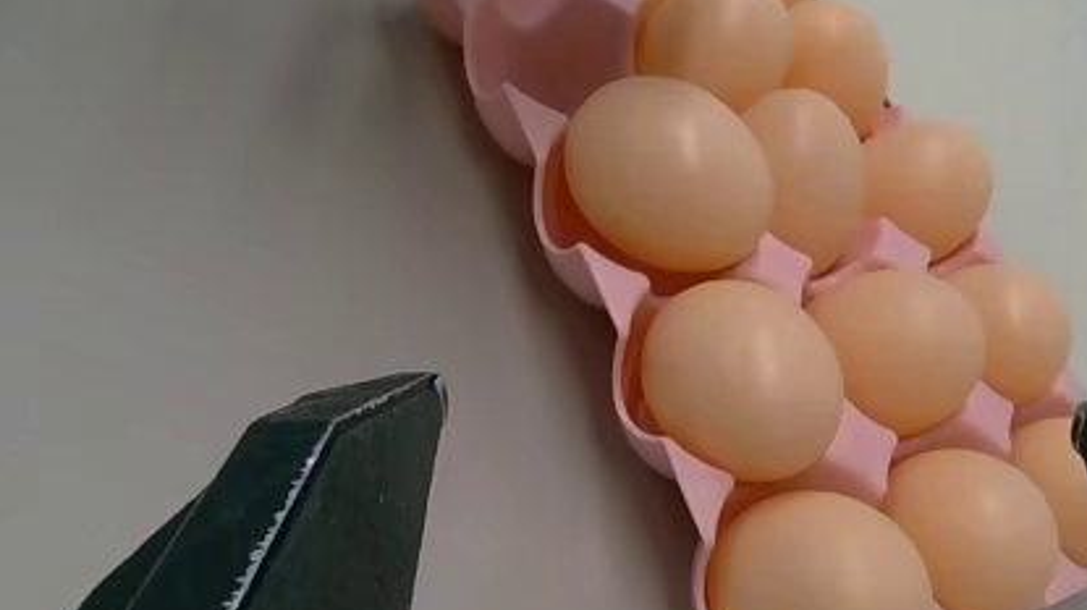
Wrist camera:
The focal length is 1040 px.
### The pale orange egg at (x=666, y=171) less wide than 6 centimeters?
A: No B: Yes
B: Yes

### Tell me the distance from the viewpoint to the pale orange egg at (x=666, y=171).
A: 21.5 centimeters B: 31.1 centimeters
A: 21.5 centimeters

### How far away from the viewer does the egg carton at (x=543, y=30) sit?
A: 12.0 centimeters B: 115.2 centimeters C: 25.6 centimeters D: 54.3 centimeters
C: 25.6 centimeters

